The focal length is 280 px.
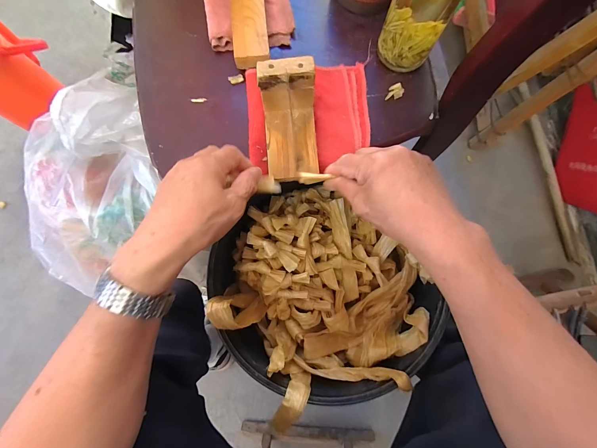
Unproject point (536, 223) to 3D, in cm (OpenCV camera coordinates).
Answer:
(66.4, -0.1, 78.7)

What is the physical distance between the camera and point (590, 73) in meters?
0.543

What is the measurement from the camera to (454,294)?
0.223 meters

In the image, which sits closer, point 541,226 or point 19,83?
point 19,83

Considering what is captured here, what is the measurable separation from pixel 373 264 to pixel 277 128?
0.252 metres

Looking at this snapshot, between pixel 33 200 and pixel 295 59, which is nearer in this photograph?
pixel 295 59

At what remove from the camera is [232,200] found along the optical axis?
0.254 metres

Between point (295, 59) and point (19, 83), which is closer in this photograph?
point (295, 59)

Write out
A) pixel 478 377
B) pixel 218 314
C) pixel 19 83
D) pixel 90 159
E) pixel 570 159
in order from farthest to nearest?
pixel 570 159 > pixel 19 83 > pixel 90 159 > pixel 218 314 > pixel 478 377

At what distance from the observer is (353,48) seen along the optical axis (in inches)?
15.50

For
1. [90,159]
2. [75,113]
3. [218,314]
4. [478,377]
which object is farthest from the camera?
[90,159]

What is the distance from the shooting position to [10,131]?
0.837 m

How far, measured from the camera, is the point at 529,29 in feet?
0.787

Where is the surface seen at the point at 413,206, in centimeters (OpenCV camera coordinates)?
(9.5, -1.5, 23.2)

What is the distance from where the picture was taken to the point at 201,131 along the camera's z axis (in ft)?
1.227

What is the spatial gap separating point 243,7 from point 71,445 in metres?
0.483

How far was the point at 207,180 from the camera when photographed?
0.241m

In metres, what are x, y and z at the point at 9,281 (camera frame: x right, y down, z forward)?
(-0.784, 0.155, 0.765)

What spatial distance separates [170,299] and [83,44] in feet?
3.732

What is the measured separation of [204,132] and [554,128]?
1.007 m

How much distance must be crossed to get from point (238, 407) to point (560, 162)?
1.072 m

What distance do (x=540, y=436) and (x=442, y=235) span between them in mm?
153

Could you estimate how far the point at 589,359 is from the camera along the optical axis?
202 mm
